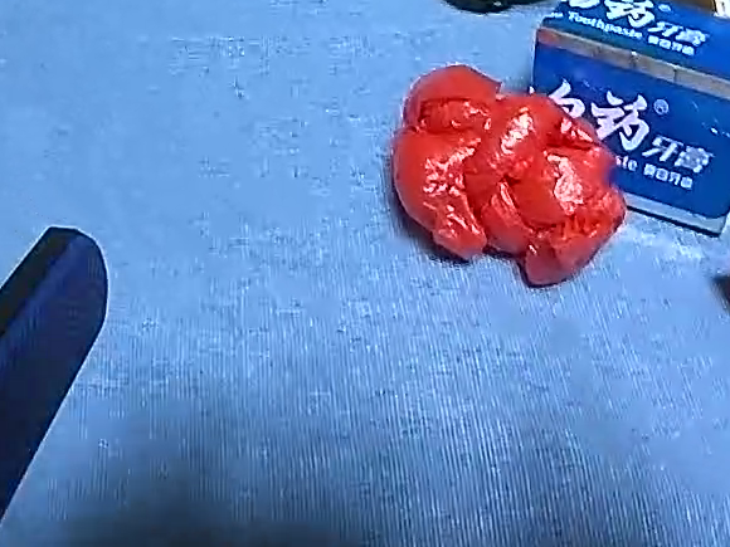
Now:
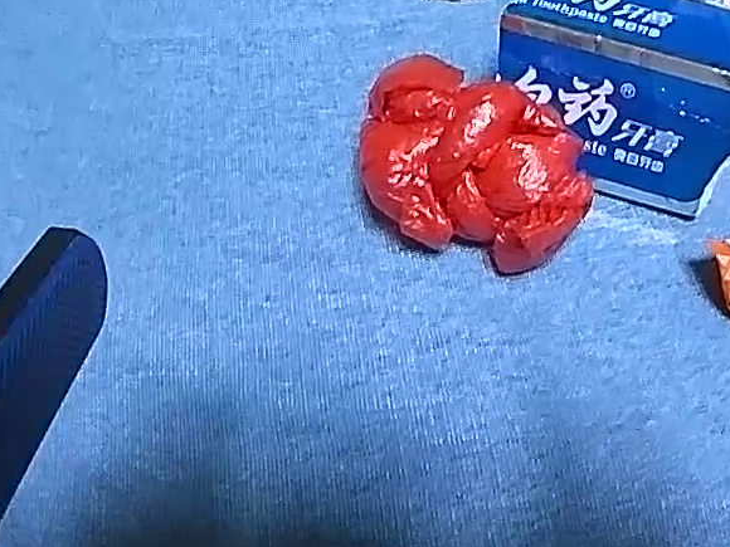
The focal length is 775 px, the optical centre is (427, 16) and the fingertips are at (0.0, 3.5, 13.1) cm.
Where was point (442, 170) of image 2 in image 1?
[478, 180]
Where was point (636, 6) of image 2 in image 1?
[669, 24]
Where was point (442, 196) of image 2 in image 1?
[476, 207]
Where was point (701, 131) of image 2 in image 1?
out of view
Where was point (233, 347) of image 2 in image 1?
[260, 355]
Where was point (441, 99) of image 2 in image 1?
[478, 110]
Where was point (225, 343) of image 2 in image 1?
[253, 351]
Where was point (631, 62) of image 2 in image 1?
[665, 78]
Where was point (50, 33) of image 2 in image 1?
[72, 34]
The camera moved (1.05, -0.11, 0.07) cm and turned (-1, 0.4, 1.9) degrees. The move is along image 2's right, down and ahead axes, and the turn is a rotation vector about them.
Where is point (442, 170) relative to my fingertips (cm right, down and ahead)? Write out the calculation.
In image 1: (478, 180)
Lens distortion: small
Corrected for the turn = (478, 180) rotated by (1, -0.4, -1.9) degrees = (478, 164)
Parallax in x = 478 - 442 = 36 px
Pixels from centre = 478 - 427 = 51 px
Depth = (focal length × move right - pixels from centre × move ahead) / parallax = (775 × 1.05 - 51 × 0.07) / 36 = (813.75 - 3.57) / 36 = 810.18 / 36 = 22.5 cm
Right of the camera = (x - centre x) × depth / focal length = (442 - 427) × 22.5 / 775 = 0.4 cm
Down from the camera = (y - centre y) × depth / focal length = (170 - 16) × 22.5 / 775 = 4.5 cm
From the fingertips = (right, down, depth) - fingertips = (0.4, 4.5, 22.5) - (0.0, 3.5, 13.1) = (0.4, 1.0, 9.4) cm
If I closed now, would that point be between the fingertips? no
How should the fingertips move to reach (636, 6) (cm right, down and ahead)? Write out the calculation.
In image 1: (669, 24)
Lens distortion: too large to triangulate
Estimated depth ≈ 25.9 cm
Right of the camera ≈ 7.2 cm
Down from the camera ≈ -0.3 cm
From the fingertips = (right, down, depth) - fingertips = (7.2, -0.3, 25.9) - (0.0, 3.5, 13.1) = (7.2, -3.8, 12.8) cm
If I closed now, would that point be between the fingertips? no
